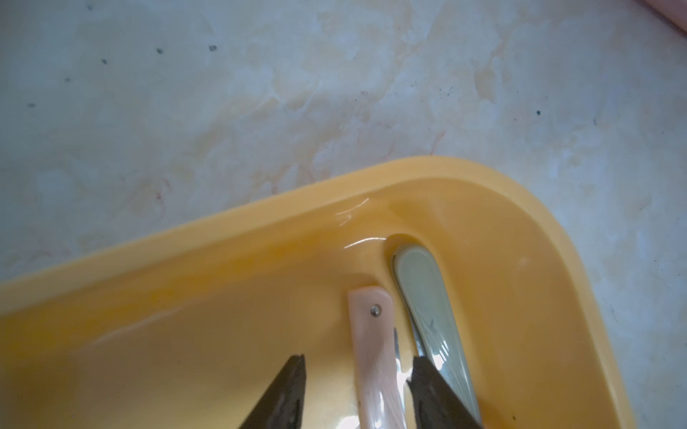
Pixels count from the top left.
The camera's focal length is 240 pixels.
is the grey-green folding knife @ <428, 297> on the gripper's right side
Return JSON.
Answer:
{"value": true}
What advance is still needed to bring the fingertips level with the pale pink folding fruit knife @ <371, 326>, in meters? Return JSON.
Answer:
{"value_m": 0.007}
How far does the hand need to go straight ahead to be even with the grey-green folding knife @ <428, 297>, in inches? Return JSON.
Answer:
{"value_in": 0.7}
